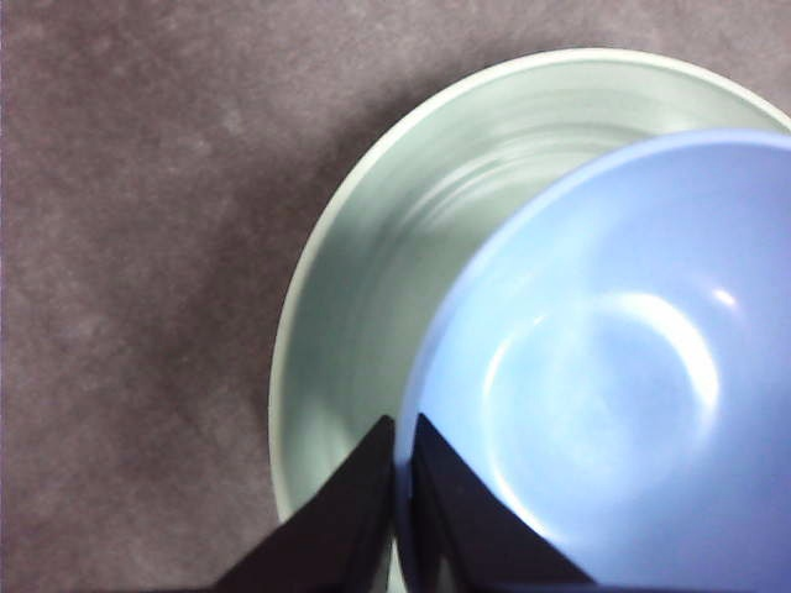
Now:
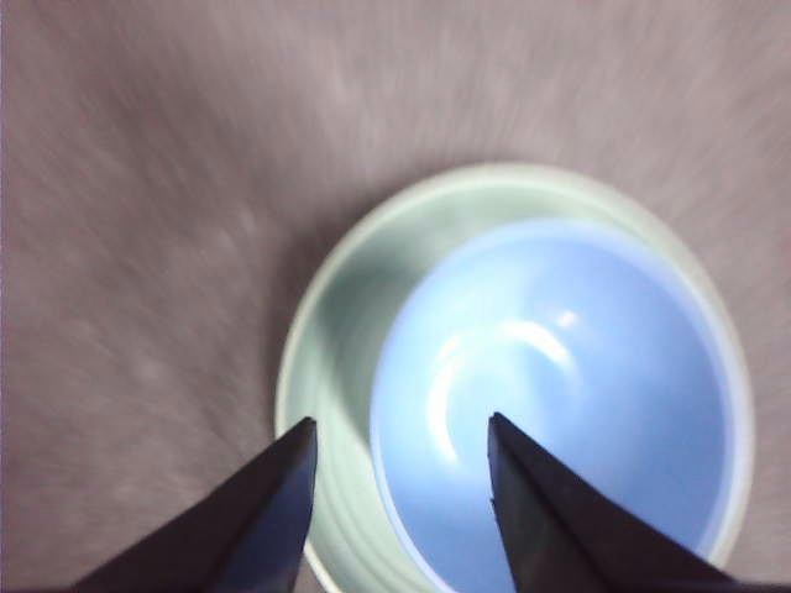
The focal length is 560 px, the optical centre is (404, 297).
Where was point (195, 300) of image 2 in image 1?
[155, 229]
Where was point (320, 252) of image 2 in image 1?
[335, 165]
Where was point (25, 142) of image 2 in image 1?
out of view
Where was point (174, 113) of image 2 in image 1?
out of view
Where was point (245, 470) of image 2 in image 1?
on the gripper
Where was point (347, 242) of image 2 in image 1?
[378, 142]
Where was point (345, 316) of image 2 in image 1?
[372, 256]
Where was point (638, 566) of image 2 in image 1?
on the gripper
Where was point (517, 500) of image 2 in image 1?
on the gripper
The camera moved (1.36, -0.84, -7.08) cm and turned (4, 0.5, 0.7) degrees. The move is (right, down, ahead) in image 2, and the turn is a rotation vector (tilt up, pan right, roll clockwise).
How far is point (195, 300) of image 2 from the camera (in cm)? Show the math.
Match in image 1: (155, 229)
Lens distortion: small
Without the rotation = (155, 229) rotated by (-4, -0.5, -0.7) degrees = (150, 271)
Parallax in x = 150 - 195 = -45 px
Pixels from centre = 150 - 404 = -254 px
Depth = (focal length · move right - pixels from centre · move ahead) / parallax = (560 · 1.36 - (-254) · (-7.08)) / (-45) = (761.6 - 1798.32) / (-45) = -1036.72 / (-45) = 23.0 cm
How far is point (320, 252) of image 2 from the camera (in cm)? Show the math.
Match in image 1: (335, 165)
Lens distortion: small
Without the rotation = (335, 165) rotated by (-4, -0.5, -0.7) degrees = (330, 206)
Parallax in y = 206 - 252 = -46 px
Pixels from centre = 206 - 297 = -91 px
Depth = (focal length · move down - pixels from centre · move ahead) / parallax = (560 · (-0.84) - (-91) · (-7.08)) / (-46) = (-470.4 - 644.28) / (-46) = -1114.68 / (-46) = 24.2 cm
